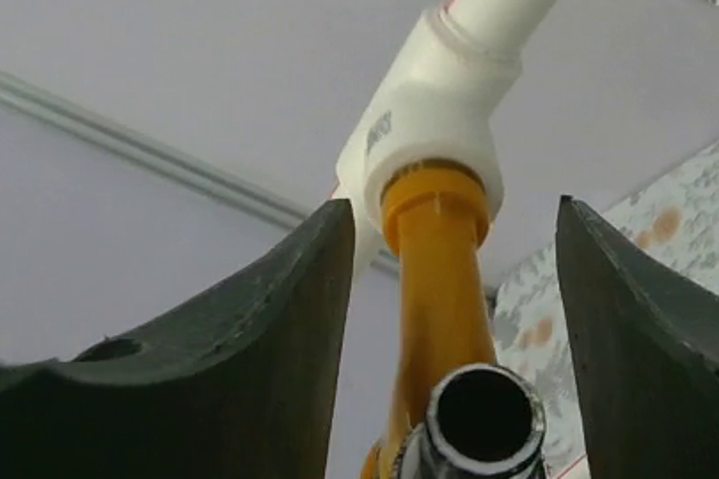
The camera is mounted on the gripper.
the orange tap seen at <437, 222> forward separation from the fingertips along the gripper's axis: 0.6cm
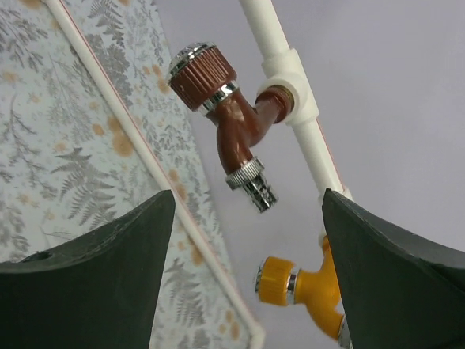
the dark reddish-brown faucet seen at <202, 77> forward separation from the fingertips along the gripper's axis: 6.5cm
